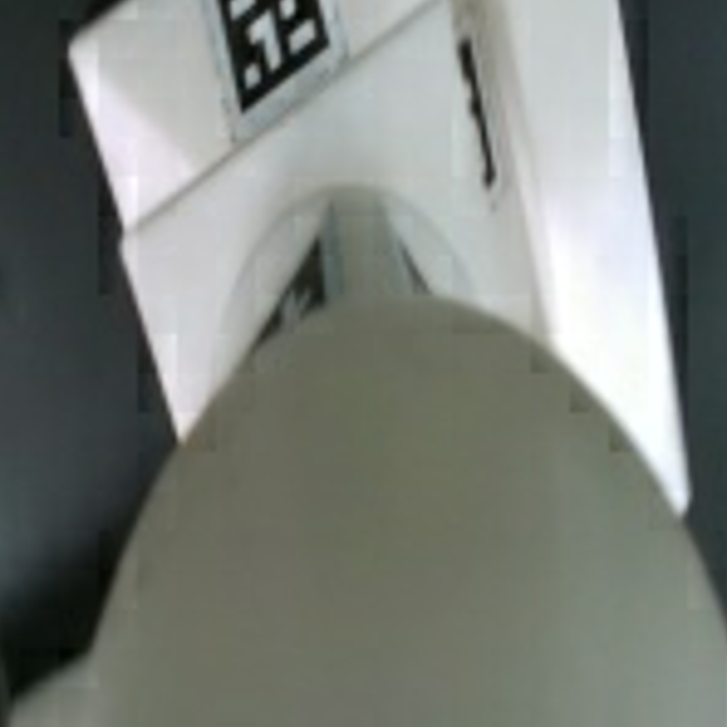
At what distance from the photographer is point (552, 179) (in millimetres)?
163

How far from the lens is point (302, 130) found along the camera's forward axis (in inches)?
4.77

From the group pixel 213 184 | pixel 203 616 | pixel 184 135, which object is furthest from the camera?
pixel 184 135

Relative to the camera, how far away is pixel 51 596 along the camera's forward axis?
0.20 m

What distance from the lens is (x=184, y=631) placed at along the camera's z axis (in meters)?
0.06

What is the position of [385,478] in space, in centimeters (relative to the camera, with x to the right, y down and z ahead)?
(0.2, 0.6, 6.7)

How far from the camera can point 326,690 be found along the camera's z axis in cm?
6.3

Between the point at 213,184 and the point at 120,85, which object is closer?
the point at 213,184

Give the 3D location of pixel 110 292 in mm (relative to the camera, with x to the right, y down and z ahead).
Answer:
(-62, -10, 187)

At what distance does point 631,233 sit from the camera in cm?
16.7

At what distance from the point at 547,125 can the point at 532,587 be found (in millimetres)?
105

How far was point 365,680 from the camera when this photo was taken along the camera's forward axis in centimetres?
6.3

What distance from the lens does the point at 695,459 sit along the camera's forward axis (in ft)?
0.71

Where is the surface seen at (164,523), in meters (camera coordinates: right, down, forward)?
(-0.017, 0.008, 0.067)

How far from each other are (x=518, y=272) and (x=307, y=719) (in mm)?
134

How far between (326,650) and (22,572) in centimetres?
16.4

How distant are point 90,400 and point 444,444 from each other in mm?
147

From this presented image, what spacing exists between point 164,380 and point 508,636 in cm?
7.9

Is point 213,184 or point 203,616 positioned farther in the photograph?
point 213,184

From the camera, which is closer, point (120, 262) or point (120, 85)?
point (120, 85)

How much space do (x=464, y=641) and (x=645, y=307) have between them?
0.12 m

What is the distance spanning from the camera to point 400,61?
4.75 inches

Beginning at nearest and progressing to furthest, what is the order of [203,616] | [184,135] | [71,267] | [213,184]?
[203,616] < [213,184] < [184,135] < [71,267]
